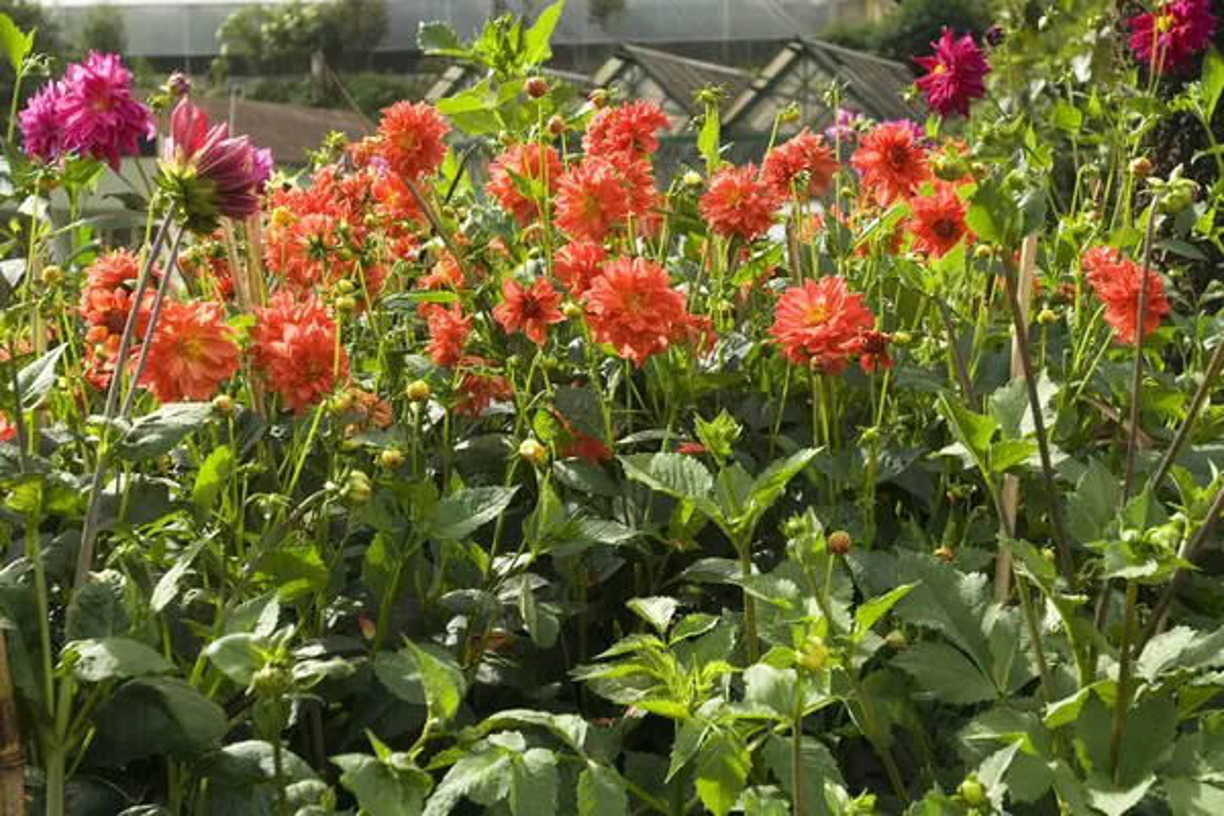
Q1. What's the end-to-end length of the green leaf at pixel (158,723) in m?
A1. 0.12 m.

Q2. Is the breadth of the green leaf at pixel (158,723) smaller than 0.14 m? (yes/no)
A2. Yes.

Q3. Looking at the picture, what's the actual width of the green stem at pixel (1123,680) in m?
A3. 0.01 m.

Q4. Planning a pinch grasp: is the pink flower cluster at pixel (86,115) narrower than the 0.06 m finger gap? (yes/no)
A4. No.

